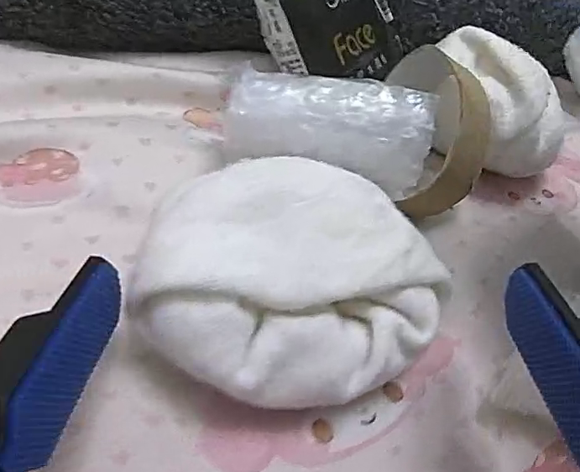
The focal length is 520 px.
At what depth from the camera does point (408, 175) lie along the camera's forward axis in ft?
0.494

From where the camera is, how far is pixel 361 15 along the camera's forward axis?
0.180 m

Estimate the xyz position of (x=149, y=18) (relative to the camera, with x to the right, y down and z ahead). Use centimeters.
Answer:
(-5.6, -8.3, 18.5)

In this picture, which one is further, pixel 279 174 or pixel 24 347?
pixel 279 174

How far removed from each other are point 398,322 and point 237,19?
139 mm

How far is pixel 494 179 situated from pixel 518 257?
39 mm

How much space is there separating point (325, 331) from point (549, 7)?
20.4 centimetres

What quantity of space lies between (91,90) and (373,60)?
105 mm

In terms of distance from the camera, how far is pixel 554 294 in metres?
0.102

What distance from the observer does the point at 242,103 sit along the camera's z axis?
147mm

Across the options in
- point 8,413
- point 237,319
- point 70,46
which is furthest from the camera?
point 70,46

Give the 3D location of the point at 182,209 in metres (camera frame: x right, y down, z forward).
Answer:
(-0.025, -0.006, 0.117)

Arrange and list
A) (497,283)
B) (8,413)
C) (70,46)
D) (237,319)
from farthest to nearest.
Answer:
(70,46) > (497,283) > (237,319) > (8,413)

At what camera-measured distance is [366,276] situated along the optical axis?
0.369 feet

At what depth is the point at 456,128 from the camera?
0.152 meters

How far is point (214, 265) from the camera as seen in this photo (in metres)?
0.107

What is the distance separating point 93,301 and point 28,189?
0.063 m

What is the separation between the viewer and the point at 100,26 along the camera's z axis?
7.21 inches

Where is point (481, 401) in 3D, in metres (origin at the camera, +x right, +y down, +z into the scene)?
(0.053, 0.049, 0.135)

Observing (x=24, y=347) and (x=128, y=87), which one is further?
(x=128, y=87)

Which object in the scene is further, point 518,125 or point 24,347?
point 518,125

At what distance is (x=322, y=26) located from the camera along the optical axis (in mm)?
164

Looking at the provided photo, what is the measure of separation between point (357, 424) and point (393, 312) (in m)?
0.035
